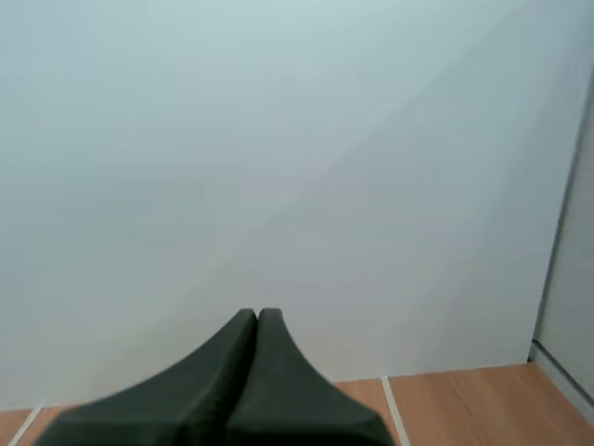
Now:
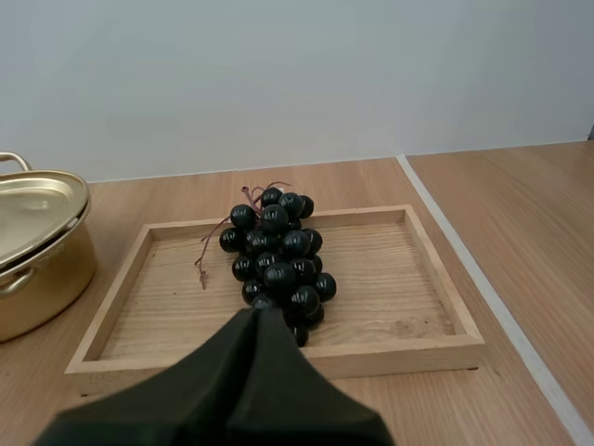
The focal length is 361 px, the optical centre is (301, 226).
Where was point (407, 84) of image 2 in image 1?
[385, 332]
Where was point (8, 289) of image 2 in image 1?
out of view
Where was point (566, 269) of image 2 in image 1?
out of view
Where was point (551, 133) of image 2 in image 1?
[498, 357]
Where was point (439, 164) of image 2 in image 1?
[412, 388]
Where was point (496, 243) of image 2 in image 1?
out of view
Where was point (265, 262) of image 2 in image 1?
out of view
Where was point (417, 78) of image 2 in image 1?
[391, 329]
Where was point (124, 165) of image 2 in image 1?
hidden
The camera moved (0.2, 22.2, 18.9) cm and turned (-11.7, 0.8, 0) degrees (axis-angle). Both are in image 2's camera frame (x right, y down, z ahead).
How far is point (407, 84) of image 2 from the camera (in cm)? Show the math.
Match in image 1: (385, 332)
Lens distortion: small
Without the rotation = (385, 332) rotated by (11.7, -0.8, 0) degrees = (377, 255)
Shift in y = 255 - 84 = 171 px
Pixels from centre = 255 - 226 = 29 px
Depth = (focal length × move down - pixels from centre × move ahead) / shift = (361 × 22.2 - 29 × 18.9) / 171 = (8014.2 - 548.1) / 171 = 7466.1 / 171 = 43.7 cm
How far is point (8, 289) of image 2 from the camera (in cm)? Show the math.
Match in image 1: out of view, so can't triangulate
Estimated depth ≈ 24.0 cm
